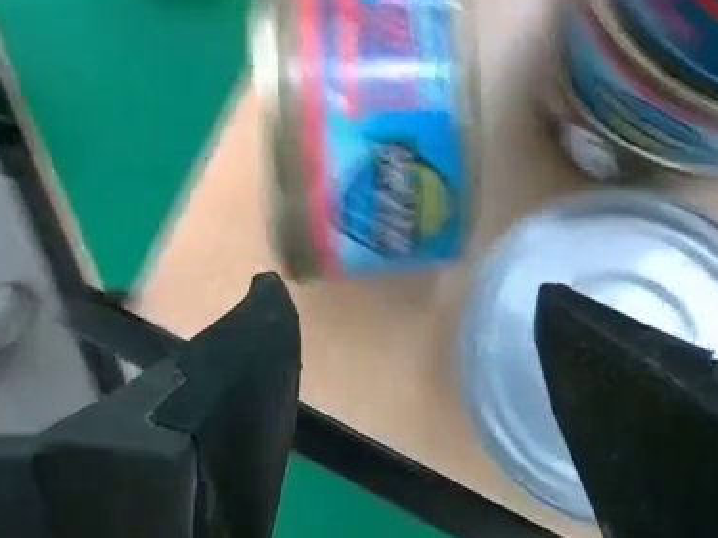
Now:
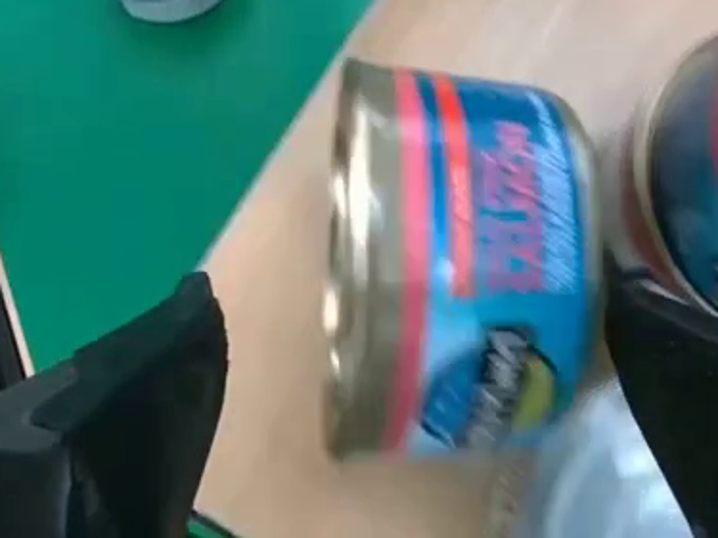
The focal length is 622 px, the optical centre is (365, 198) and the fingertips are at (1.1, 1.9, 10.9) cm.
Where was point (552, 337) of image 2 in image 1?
[432, 146]
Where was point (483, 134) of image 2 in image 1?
out of view
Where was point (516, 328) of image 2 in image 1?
[399, 141]
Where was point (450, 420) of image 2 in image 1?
[364, 225]
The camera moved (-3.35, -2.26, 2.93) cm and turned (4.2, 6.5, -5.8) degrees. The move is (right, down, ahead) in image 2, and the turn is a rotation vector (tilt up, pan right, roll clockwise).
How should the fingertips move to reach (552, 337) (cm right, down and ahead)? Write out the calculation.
Match in image 1: (432, 146)
Lens distortion: small
With the camera's turn undone = (432, 146) rotated by (-4.2, -6.5, 5.8) degrees = (364, 195)
Disparity in x = 364 - 552 = -188 px
Pixels from centre = 364 - 365 = -1 px
Depth = (focal length · move right - pixels from centre · move ahead) / disparity = (622 · (-3.35) - (-1) · 2.93) / (-188) = (-2083.7 - (-2.93)) / (-188) = -2080.77 / (-188) = 11.1 cm
Right of the camera = (x - centre x) · depth / focal length = (552 - 365) · 11.1 / 622 = 3.3 cm
Down from the camera = (y - centre y) · depth / focal length = (337 - 198) · 11.1 / 622 = 2.5 cm
From the fingertips = (right, down, depth) - fingertips = (3.3, 2.5, 11.1) - (1.1, 1.9, 10.9) = (2.2, 0.6, 0.2) cm
Between the fingers? maybe
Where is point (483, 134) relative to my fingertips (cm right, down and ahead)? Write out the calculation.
Match in image 1: out of view, so can't triangulate
Depth ≈ 10.5 cm
Right of the camera = (x - centre x) · depth / focal length = (483 - 365) · 10.5 / 622 = 2.0 cm
Down from the camera = (y - centre y) · depth / focal length = (134 - 198) · 10.5 / 622 = -1.1 cm
From the fingertips = (right, down, depth) - fingertips = (2.0, -1.1, 10.5) - (1.1, 1.9, 10.9) = (0.9, -3.0, -0.4) cm
Between the fingers? no
